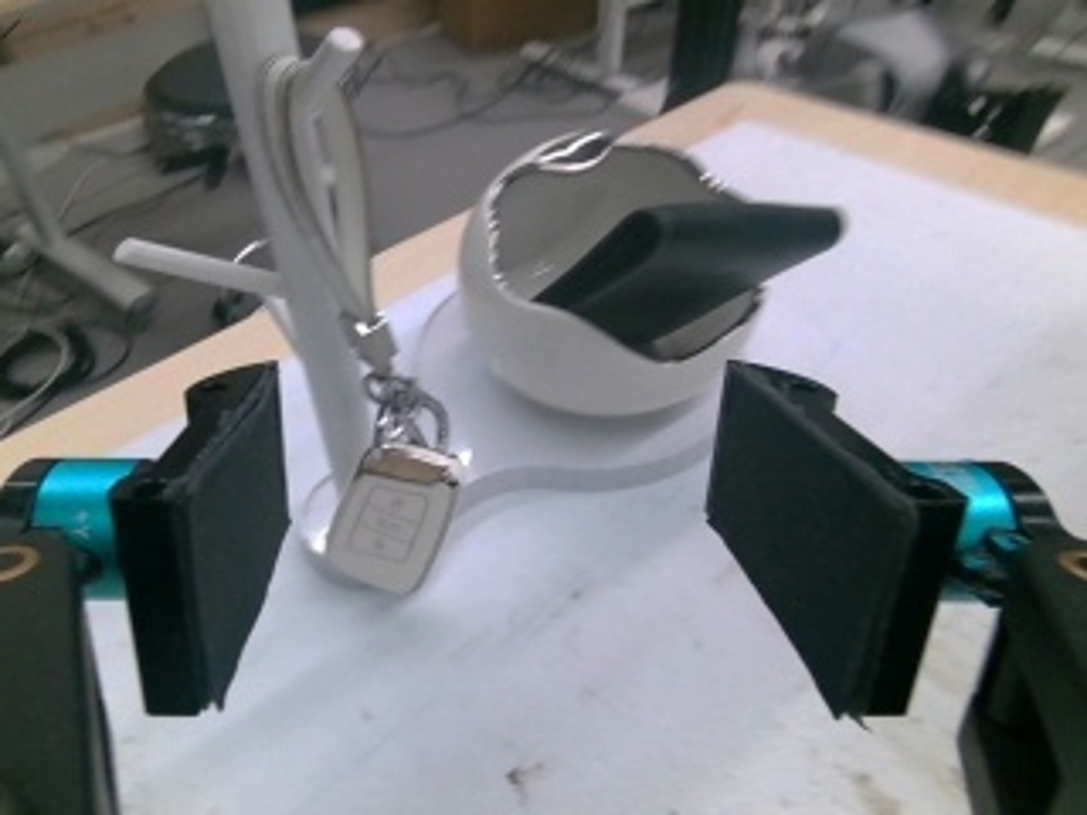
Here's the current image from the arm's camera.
Looking at the picture, what's the actual width of the key fob? Round it. Tell me briefly. Answer: Probably around 4 cm.
Checking: how far is the white bowl from my camera right now? Round it. Tell me briefly. Answer: Looks like 29 cm.
